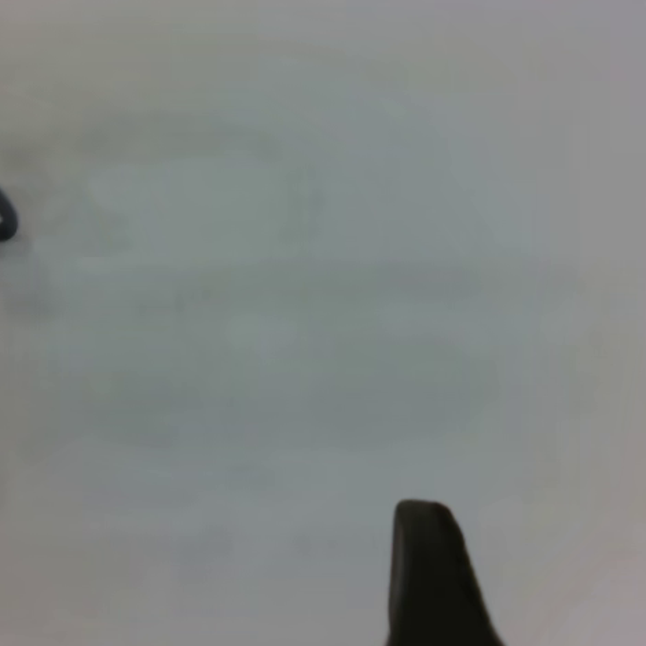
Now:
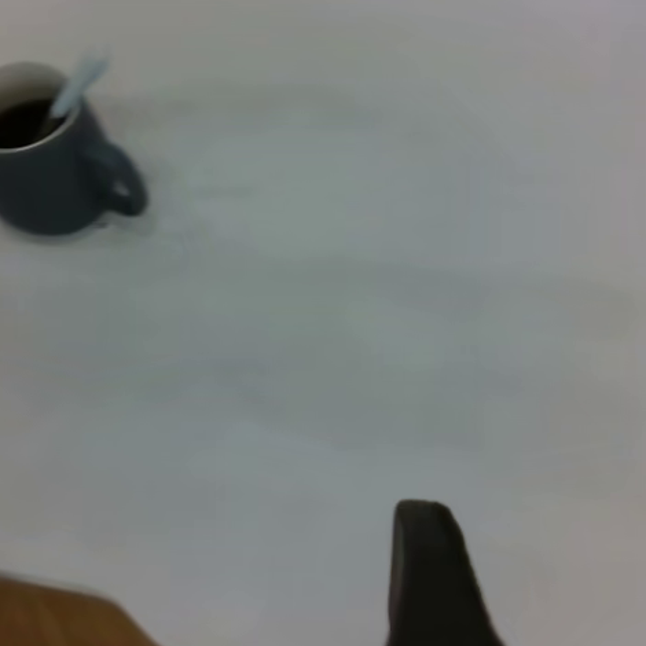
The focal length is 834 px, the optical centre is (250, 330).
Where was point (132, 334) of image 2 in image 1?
[20, 380]
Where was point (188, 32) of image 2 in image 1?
[26, 62]
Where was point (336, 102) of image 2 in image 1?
[187, 111]
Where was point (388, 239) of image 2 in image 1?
[262, 239]
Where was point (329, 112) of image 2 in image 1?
[182, 122]
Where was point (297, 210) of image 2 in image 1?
[167, 225]
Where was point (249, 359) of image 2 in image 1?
[144, 383]
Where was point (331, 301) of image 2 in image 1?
[217, 310]
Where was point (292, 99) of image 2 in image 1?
[143, 115]
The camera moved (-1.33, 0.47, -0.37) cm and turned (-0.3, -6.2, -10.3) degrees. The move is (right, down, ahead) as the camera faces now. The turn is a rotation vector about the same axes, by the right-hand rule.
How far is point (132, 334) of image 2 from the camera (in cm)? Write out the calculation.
Same point in image 1: (20, 380)
Lens distortion: small
Corrected for the turn = (20, 380) rotated by (0.3, 6.2, 10.3) degrees = (110, 342)
Disparity in x = 110 - 132 = -22 px
Pixels from centre = 110 - 250 = -140 px
Depth = (focal length * move right - pixels from centre * move ahead) / disparity = (834 * (-1.33) - (-140) * (-0.37)) / (-22) = (-1109.22 - 51.8) / (-22) = -1161.02 / (-22) = 52.8 cm
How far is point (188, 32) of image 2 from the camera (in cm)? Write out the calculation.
Same point in image 1: (26, 62)
Lens distortion: small
Corrected for the turn = (26, 62) rotated by (0.3, 6.2, 10.3) degrees = (170, 35)
Disparity in x = 170 - 188 = -18 px
Pixels from centre = 170 - 250 = -80 px
Depth = (focal length * move right - pixels from centre * move ahead) / disparity = (834 * (-1.33) - (-80) * (-0.37)) / (-18) = (-1109.22 - 29.6) / (-18) = -1138.82 / (-18) = 63.3 cm
